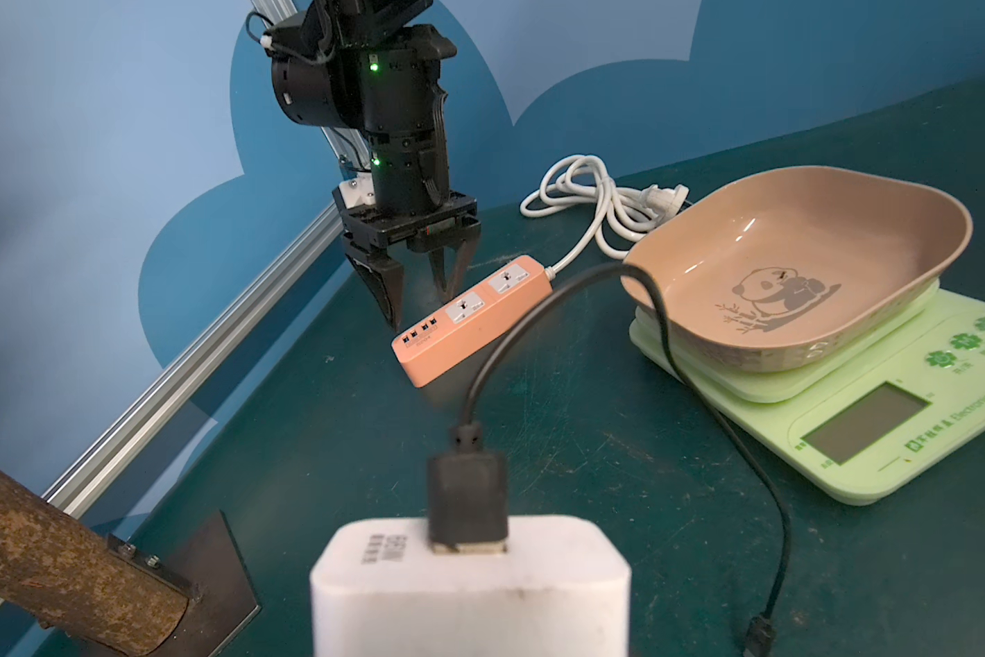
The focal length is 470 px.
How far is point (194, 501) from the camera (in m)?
0.454
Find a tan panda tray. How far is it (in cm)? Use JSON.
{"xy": [799, 269], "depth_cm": 28.3}
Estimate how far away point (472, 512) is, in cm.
7.4
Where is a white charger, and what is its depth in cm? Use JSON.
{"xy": [472, 644], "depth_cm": 6.3}
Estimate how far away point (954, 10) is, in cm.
38.8
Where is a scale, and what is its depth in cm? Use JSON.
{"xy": [892, 420], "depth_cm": 22.2}
